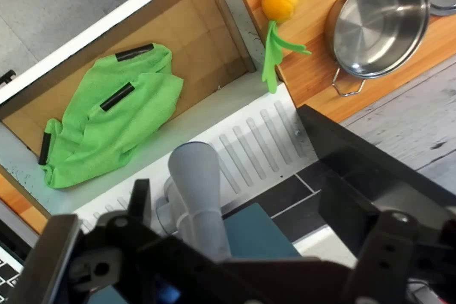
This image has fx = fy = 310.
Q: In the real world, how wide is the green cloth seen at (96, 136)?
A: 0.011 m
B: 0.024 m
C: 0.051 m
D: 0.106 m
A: D
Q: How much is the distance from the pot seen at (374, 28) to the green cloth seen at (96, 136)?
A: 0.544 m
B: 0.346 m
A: B
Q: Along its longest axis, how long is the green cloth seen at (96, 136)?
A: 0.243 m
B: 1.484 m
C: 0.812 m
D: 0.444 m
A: A
